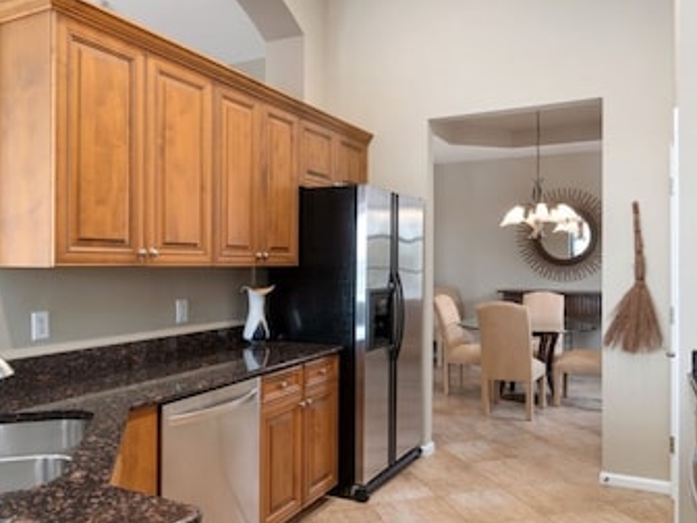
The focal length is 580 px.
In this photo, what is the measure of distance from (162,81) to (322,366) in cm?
162

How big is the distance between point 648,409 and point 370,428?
1.70 metres

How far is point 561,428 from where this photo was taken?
4.68 meters

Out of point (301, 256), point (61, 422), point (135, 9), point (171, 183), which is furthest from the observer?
point (135, 9)

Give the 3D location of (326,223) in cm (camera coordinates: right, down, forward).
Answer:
(-12, -22, 337)

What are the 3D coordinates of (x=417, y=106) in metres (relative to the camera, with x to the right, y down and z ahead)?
(0.50, -1.09, 4.14)

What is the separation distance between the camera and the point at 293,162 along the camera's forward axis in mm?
3433

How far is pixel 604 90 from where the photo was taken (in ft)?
11.9

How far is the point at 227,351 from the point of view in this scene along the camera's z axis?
318 cm

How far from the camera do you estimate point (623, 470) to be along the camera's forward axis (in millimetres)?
3498

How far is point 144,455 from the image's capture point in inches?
81.4

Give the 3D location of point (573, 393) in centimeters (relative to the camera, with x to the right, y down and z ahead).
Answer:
(235, 138, 597)

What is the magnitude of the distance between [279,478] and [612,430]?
210 cm

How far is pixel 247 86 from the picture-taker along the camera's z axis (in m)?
3.03

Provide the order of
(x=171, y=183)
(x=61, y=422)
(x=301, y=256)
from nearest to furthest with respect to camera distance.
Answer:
(x=61, y=422)
(x=171, y=183)
(x=301, y=256)

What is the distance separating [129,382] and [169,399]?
288 mm

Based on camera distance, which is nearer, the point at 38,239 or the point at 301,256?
the point at 38,239

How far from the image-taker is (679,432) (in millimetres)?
2449

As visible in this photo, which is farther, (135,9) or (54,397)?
(135,9)

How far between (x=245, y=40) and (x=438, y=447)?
3.84 metres

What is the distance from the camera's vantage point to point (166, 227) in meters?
2.57

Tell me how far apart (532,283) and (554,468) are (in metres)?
4.17
